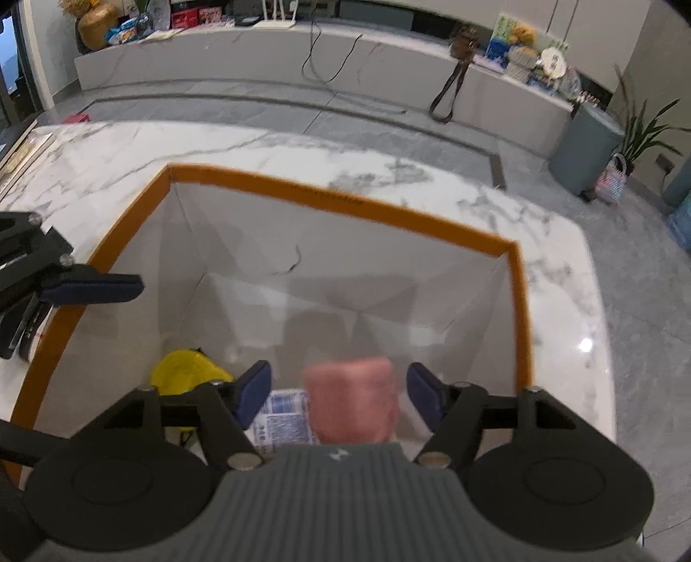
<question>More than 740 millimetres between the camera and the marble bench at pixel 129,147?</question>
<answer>No.</answer>
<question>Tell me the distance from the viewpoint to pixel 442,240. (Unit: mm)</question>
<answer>169 millimetres.</answer>
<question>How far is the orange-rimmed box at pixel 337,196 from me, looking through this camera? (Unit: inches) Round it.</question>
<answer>6 inches.</answer>
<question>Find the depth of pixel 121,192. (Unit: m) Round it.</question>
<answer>0.31 metres.</answer>
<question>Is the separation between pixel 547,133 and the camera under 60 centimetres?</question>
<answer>No.</answer>
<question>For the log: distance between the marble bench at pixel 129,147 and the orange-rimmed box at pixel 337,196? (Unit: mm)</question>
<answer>397 millimetres.</answer>
